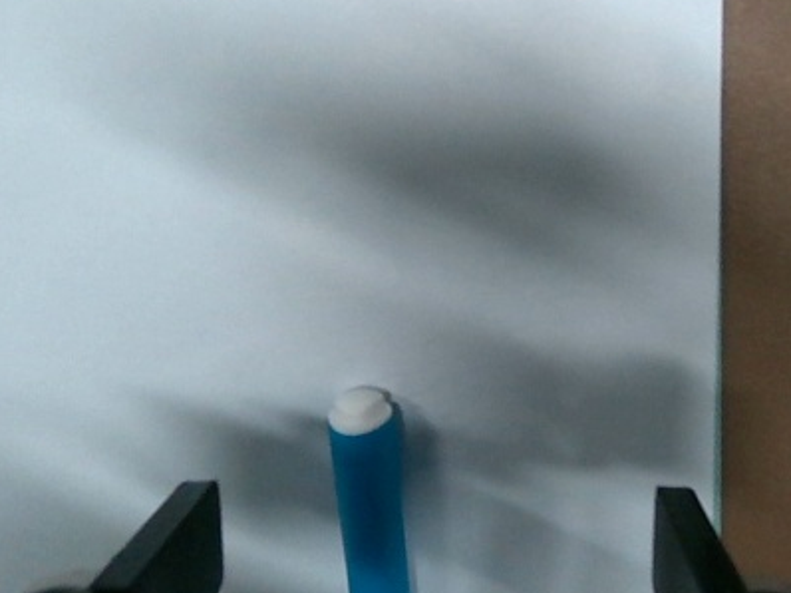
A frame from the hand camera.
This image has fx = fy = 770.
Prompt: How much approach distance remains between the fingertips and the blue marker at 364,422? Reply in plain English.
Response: 2.0 cm.

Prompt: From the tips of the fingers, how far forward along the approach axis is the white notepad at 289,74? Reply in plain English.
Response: 2.1 cm ahead.

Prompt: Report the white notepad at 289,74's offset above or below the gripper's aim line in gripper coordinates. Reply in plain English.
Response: You'd move 9.3 cm up.

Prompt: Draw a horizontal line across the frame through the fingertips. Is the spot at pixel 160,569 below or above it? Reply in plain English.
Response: The spot at pixel 160,569 appears below the fingertips in the frame.

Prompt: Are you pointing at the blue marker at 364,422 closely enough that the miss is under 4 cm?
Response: yes

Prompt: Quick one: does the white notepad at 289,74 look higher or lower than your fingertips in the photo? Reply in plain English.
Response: The white notepad at 289,74 is higher in the photo.

